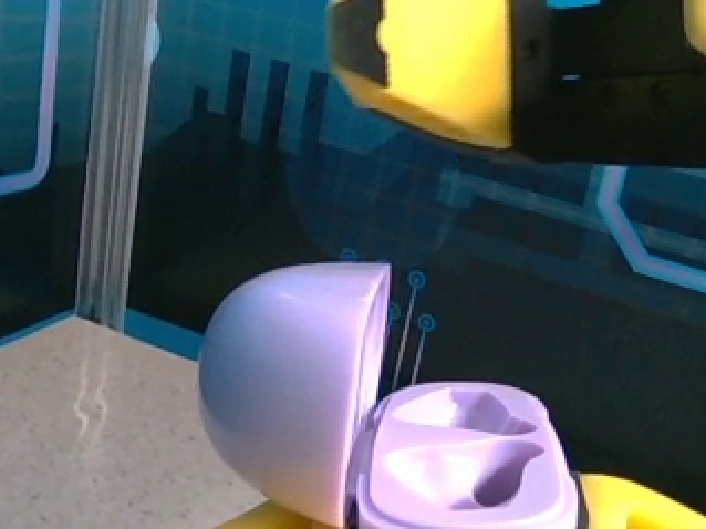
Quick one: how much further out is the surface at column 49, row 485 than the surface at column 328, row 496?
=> 60.1 centimetres
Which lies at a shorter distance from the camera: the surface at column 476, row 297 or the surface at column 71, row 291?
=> the surface at column 476, row 297
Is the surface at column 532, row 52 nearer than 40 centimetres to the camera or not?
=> yes
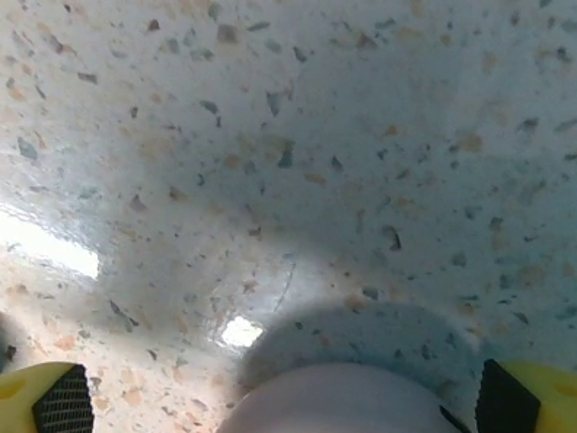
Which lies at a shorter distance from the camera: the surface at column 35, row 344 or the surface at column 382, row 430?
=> the surface at column 382, row 430
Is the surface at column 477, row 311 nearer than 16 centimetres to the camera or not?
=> yes
